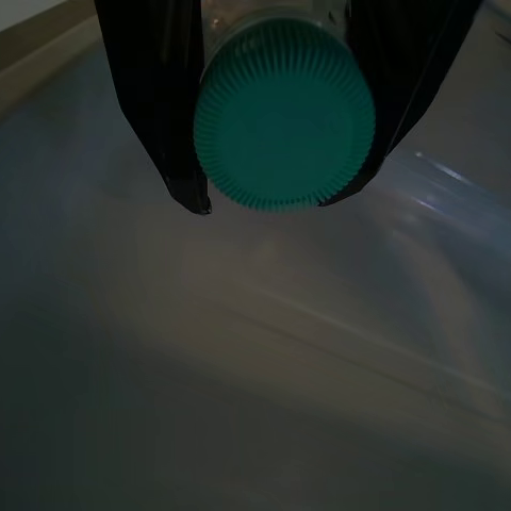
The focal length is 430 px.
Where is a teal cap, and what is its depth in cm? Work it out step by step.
Position in the image: (285, 120)
Endpoints: (195, 113), (375, 113)
Size in pixels = 375 - 195 = 180 px
Real size ≈ 2.9 cm
Depth = focal length · real size / size in pixels = 430 · 2.9 / 180 = 6.9 cm
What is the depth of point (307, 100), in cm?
6.6
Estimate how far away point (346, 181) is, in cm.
7.7
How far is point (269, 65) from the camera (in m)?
0.06
